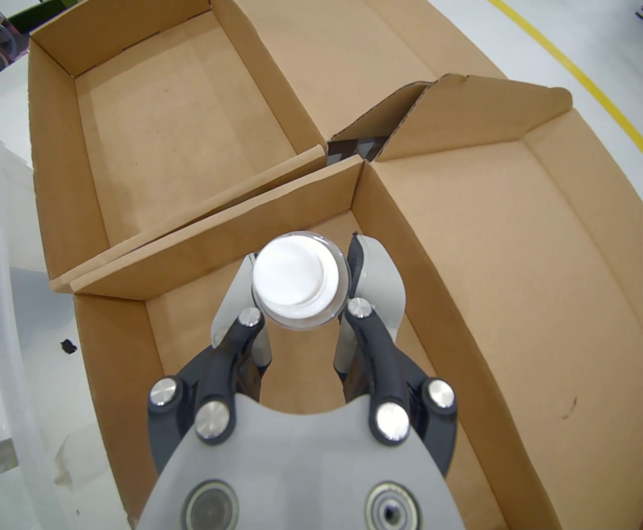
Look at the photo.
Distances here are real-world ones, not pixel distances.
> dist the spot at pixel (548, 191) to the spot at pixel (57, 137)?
476 mm
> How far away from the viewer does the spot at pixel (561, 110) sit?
214 mm
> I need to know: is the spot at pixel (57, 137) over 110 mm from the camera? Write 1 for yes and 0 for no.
1
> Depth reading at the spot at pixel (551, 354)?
139 mm
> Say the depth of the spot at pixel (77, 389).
199 mm
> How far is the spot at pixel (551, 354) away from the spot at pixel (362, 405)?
158 mm
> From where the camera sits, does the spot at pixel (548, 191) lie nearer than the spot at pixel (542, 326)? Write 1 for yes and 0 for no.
0
